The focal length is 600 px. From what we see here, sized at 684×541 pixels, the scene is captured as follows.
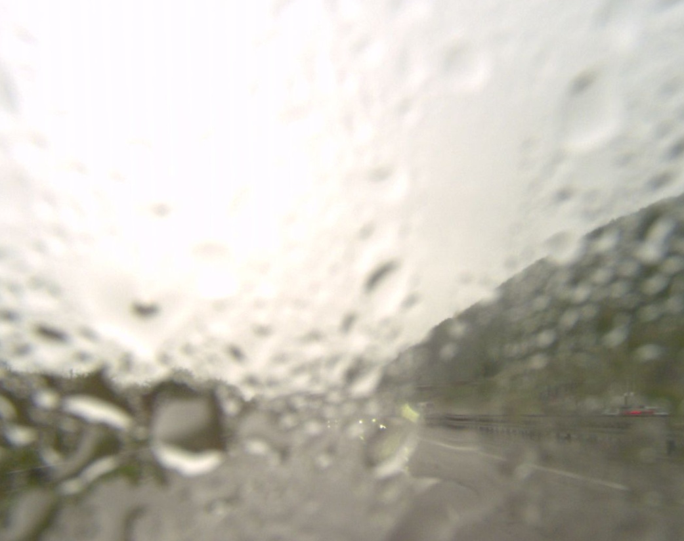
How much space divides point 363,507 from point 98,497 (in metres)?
5.90

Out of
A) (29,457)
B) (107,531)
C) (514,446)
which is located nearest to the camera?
(107,531)

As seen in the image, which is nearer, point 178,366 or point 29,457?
point 29,457

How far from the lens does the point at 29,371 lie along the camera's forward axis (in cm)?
3088

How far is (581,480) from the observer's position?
13.1 metres

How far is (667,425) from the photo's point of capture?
1887 cm

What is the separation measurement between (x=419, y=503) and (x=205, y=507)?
3996 millimetres

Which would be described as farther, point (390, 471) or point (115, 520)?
point (390, 471)

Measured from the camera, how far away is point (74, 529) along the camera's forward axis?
27.6 ft

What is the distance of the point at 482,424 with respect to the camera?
40.7 metres

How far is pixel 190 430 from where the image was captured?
38.2 meters

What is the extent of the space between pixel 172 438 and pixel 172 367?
1791 cm

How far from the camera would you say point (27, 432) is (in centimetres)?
1964

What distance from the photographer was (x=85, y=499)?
11.5m

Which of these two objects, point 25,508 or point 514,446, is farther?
point 514,446

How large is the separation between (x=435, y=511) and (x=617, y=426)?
734 inches

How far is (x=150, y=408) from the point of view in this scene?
123ft

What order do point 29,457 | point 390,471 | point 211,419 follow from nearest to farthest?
point 390,471
point 29,457
point 211,419

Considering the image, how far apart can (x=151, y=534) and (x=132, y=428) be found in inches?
930

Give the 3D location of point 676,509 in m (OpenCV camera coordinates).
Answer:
(5.32, 3.79, 9.12)

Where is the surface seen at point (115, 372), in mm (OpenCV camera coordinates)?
(-20190, 9025, 51330)

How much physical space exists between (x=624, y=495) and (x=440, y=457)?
10.0m

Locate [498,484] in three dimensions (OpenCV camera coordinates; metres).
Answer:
(3.39, 4.64, 12.43)
